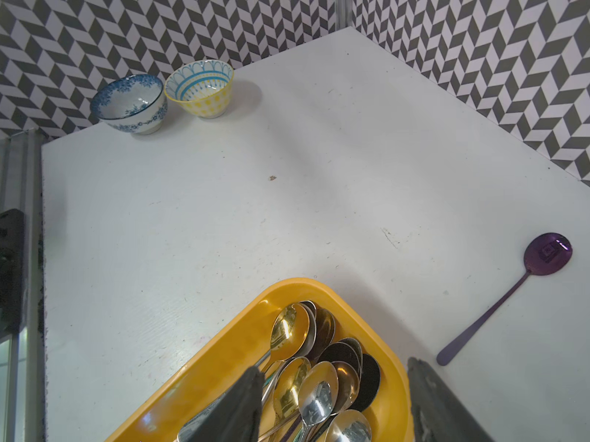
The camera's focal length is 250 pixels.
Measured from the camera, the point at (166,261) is 35 cm away.
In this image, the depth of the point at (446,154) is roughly 40 cm.
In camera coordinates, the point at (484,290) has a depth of 28 cm.
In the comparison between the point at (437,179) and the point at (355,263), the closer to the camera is the point at (355,263).
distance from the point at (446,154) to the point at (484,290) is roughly 22 cm
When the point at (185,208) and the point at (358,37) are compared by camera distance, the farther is the point at (358,37).
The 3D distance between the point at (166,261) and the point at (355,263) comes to 25 cm.
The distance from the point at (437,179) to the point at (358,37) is 44 cm.
